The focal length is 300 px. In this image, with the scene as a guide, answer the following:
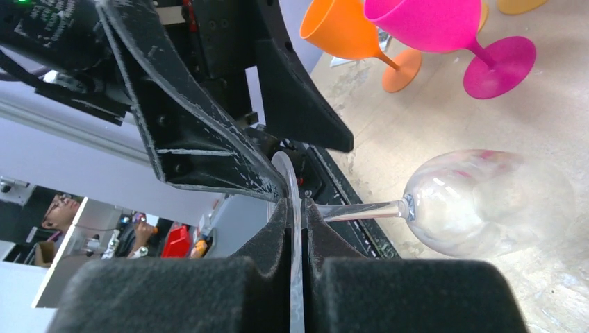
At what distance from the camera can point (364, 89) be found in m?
0.539

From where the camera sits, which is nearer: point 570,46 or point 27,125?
point 570,46

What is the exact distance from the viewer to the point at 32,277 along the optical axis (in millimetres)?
2736

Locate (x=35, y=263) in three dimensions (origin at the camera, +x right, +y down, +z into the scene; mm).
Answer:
(-2507, 876, 2816)

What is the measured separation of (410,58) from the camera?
45.8cm

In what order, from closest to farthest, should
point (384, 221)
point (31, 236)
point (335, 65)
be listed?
point (384, 221) → point (335, 65) → point (31, 236)

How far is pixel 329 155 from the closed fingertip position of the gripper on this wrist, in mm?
416

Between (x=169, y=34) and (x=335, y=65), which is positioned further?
(x=335, y=65)

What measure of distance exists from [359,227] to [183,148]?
314 millimetres

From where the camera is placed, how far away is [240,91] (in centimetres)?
22.2

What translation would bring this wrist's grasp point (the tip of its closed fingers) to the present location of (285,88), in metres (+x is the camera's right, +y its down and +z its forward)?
(-0.008, -0.071, 0.053)

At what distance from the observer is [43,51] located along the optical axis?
0.173m

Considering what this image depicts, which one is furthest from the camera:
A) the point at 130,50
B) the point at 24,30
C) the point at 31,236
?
the point at 31,236

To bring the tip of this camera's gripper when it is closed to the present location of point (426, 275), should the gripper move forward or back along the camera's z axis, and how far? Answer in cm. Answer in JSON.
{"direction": "back", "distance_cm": 11.7}

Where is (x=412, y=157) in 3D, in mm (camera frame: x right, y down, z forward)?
(147, -19, 393)

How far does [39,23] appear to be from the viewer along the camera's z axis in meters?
0.170

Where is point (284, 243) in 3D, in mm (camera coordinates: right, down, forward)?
(-5, 21, 87)

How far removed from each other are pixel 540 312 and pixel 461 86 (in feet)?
0.829

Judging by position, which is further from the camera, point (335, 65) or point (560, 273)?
point (335, 65)

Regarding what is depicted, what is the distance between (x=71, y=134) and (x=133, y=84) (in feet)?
2.520

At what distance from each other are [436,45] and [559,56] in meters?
0.119

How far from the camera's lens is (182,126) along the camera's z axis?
168mm

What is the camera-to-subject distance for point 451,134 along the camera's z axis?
35.5cm

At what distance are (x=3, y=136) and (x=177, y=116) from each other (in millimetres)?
901

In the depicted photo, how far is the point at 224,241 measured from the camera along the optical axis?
0.839 m

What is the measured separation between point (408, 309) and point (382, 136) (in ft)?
1.466

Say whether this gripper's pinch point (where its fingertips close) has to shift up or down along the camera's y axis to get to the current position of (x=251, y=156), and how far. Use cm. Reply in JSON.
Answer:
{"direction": "up", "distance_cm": 2.3}
